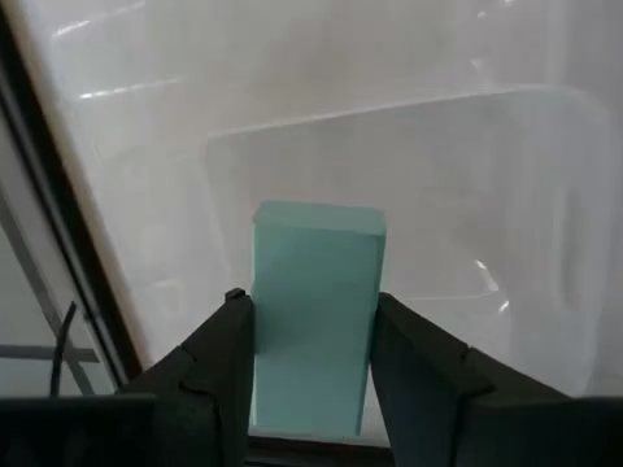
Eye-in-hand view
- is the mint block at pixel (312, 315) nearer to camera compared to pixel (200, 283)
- yes
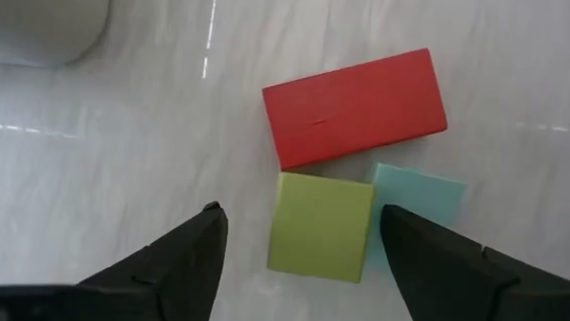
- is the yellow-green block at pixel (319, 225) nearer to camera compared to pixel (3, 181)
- yes
